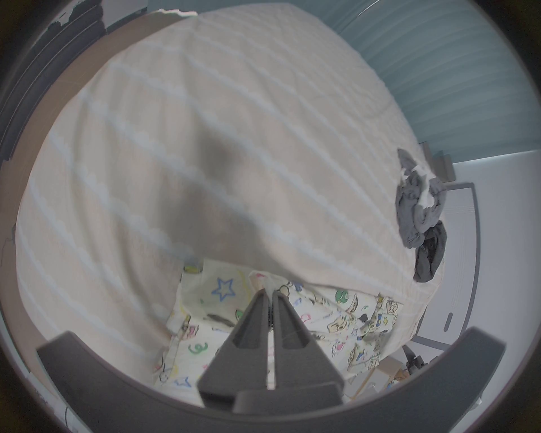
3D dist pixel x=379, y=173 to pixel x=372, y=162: 0.04 m
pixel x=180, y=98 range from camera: 0.14 m
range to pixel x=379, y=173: 0.33 m
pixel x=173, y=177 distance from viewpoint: 0.14 m
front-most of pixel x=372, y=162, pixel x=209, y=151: pixel x=209, y=151
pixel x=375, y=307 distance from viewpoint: 0.27 m
